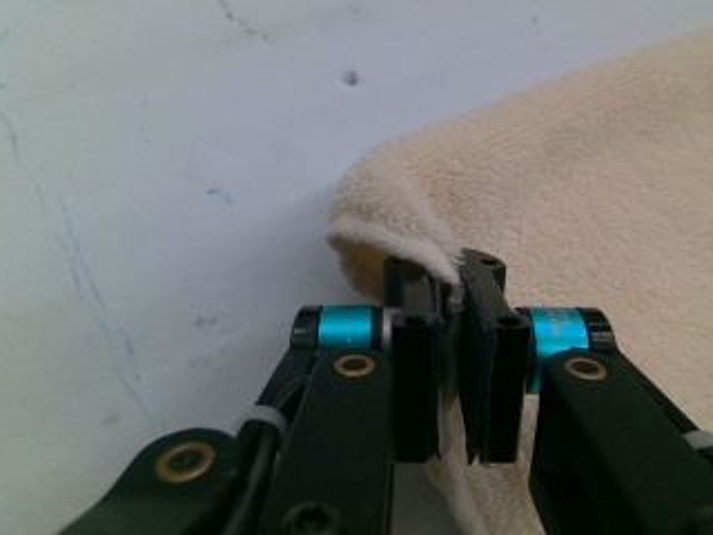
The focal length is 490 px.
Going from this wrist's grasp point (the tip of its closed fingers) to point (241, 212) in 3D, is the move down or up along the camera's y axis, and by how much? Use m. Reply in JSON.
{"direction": "up", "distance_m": 0.021}

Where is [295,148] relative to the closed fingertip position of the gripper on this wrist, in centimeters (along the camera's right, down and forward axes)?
(-3.5, -4.1, 2.4)

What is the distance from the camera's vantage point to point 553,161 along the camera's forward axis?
5.35 inches

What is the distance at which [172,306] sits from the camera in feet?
0.368

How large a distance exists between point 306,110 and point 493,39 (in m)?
0.079

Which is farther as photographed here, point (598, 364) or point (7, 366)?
point (7, 366)

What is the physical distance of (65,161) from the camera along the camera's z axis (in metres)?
0.126

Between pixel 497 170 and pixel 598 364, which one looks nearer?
pixel 598 364

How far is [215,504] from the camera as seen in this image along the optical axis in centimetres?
5.3

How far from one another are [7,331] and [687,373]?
161mm

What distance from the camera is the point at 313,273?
0.373ft

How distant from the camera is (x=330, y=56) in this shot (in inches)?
6.12

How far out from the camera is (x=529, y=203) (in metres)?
0.126

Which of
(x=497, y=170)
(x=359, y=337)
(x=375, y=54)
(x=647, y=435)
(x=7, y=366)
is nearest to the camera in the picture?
(x=647, y=435)

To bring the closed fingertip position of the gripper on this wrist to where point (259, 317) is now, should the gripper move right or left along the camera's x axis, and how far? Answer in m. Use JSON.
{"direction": "left", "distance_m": 0.040}

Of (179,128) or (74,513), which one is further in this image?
(179,128)

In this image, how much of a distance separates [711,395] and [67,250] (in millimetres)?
163

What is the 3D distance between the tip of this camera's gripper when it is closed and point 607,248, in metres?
0.054

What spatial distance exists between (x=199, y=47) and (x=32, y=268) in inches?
3.16

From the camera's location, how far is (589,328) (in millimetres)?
78

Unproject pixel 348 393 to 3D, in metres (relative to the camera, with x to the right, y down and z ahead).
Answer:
(-0.001, 0.017, 0.065)

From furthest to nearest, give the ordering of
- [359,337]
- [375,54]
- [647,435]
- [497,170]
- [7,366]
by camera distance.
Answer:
[375,54], [497,170], [7,366], [359,337], [647,435]

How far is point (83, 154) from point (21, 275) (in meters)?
0.035

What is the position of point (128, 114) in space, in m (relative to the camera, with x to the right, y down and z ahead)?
(-0.061, -0.041, 0.135)

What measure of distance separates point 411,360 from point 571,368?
0.024m

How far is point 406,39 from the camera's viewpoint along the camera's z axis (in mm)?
165

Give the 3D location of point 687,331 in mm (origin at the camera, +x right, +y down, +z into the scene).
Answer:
(91, 18, 126)
